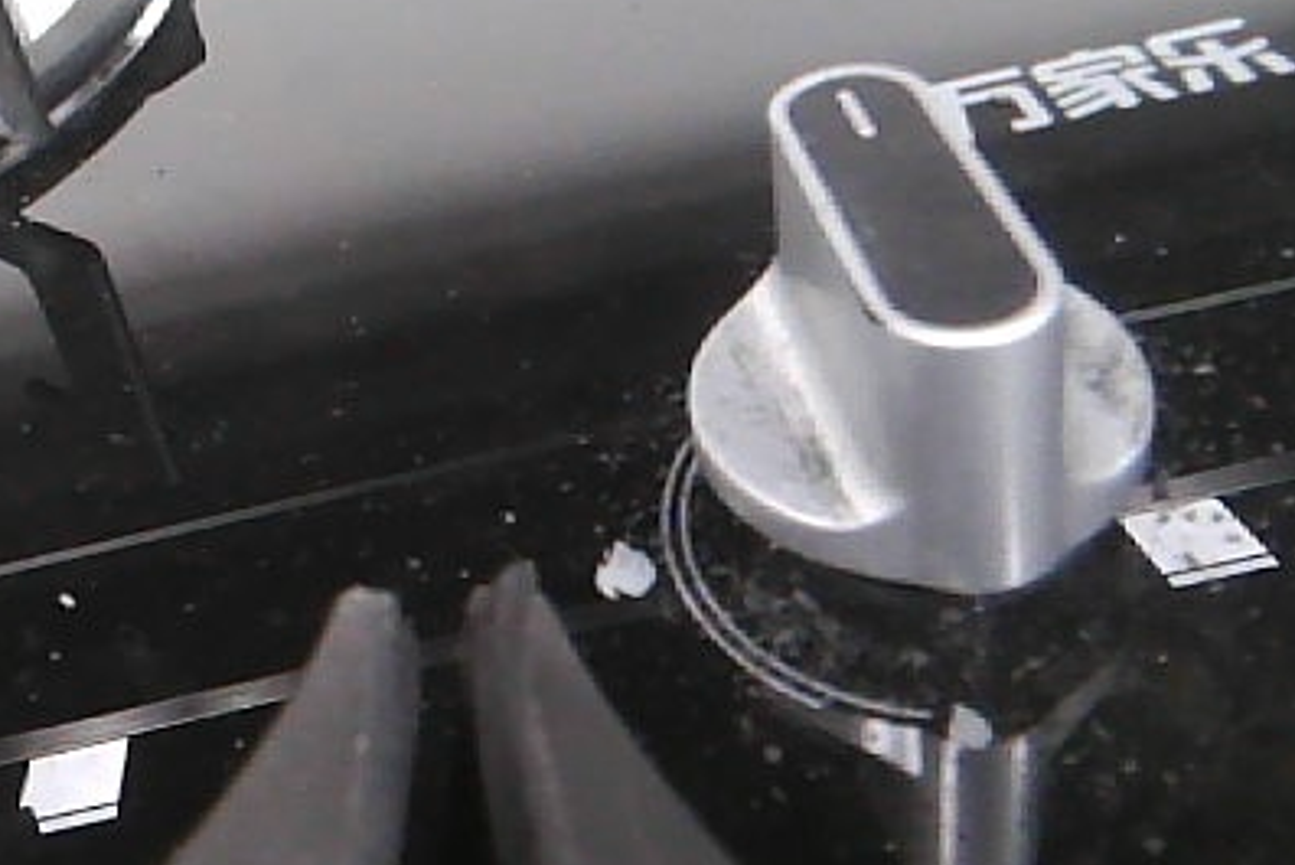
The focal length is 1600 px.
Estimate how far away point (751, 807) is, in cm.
13.8
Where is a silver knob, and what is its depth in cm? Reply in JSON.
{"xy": [924, 354], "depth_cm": 13.1}
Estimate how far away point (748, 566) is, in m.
0.159
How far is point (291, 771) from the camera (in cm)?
8.7
